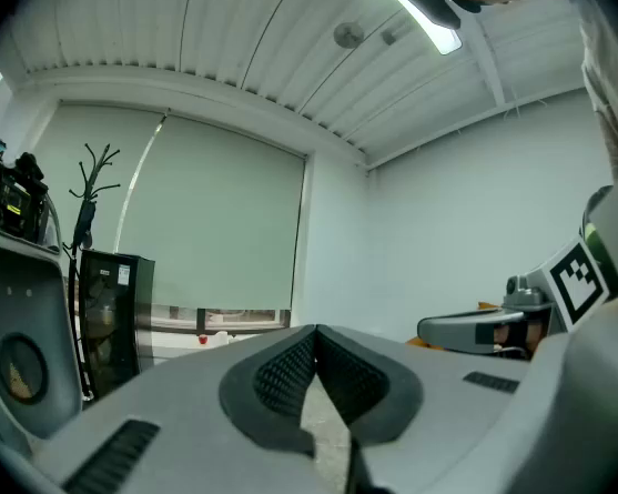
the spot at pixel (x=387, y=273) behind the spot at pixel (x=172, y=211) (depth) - 0.74 m
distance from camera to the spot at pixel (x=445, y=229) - 1.45 m
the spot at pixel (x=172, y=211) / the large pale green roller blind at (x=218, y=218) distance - 0.42 m
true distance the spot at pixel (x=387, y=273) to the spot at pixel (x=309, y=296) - 1.06 m
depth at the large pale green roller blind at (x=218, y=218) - 1.45 m
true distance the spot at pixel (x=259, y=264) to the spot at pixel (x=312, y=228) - 0.66 m
